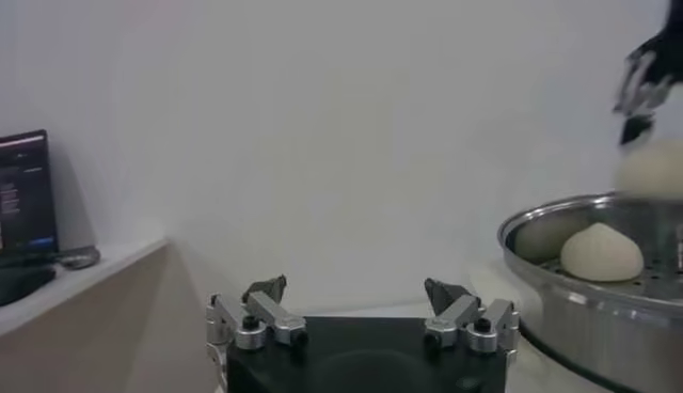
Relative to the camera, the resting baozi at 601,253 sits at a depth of 0.379 metres.
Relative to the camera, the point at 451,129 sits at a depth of 0.642 metres.
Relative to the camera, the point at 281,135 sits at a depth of 0.681 metres.
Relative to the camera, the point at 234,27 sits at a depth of 0.657 metres.
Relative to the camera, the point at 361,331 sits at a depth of 0.157 metres.
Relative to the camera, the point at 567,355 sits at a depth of 0.268 metres.
